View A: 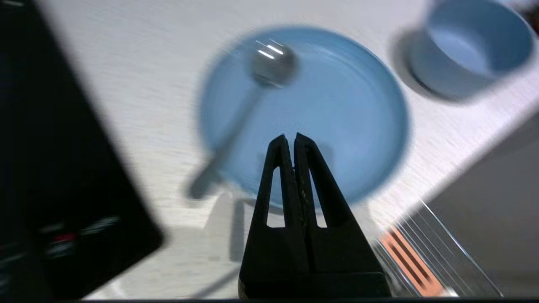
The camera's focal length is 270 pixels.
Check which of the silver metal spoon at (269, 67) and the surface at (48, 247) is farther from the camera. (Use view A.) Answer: The silver metal spoon at (269, 67).
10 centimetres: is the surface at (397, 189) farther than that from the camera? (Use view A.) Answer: Yes.
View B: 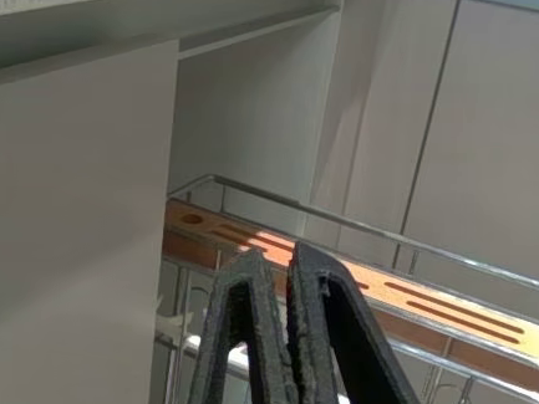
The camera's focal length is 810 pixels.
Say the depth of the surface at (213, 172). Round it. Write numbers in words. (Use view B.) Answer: Eighty-three centimetres.
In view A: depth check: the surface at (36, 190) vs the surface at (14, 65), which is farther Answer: The surface at (14, 65).
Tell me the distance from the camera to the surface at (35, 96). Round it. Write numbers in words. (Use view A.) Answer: Twenty-five centimetres.
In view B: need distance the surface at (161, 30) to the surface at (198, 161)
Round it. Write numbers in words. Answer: Thirty-five centimetres.
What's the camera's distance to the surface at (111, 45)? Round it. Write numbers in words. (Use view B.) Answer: Forty-three centimetres.
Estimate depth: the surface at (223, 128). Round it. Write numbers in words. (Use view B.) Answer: Eighty-one centimetres.
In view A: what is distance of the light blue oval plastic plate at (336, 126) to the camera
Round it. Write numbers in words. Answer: Twenty-six centimetres.
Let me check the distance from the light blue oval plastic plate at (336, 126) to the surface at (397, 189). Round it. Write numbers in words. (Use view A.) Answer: Eight centimetres.
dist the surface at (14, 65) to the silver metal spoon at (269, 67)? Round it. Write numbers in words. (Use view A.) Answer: Twenty-five centimetres.
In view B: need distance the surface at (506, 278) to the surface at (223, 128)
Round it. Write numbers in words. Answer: Thirty-two centimetres.
